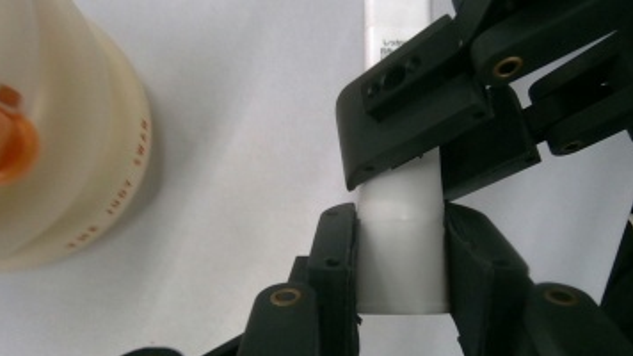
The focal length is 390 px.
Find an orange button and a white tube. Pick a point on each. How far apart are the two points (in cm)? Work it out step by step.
Orange button: pixel (9, 134), depth: about 8.0 cm
White tube: pixel (402, 251), depth: about 8.7 cm
Gap across the image: about 8.7 cm
Depth gap = 8.7 - 8.0 = 0.7 cm
Distance = sqrt(gap across the image^2 + depth gap^2) = sqrt(8.7^2 + 0.7^2) = 8.7 cm
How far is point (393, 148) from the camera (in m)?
0.076
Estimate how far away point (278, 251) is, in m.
0.166
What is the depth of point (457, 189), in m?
0.102
